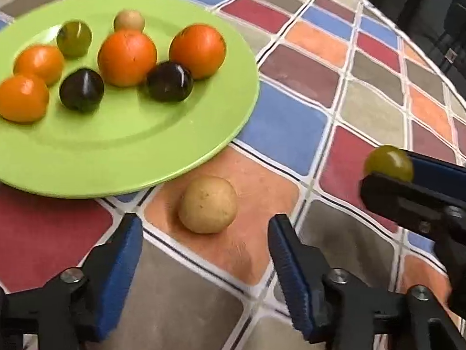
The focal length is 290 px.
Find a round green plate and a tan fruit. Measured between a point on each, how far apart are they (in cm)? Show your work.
Round green plate: pixel (113, 155), depth: about 14.6 cm
Tan fruit: pixel (208, 204), depth: about 12.9 cm
Gap in the image plane: about 5.3 cm
Depth gap = 14.6 - 12.9 = 1.7 cm
Straight-line distance = sqrt(gap in the image plane^2 + depth gap^2) = sqrt(5.3^2 + 1.7^2) = 5.6 cm
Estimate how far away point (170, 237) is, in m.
0.138
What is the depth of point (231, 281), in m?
0.128
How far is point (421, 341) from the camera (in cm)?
4.5
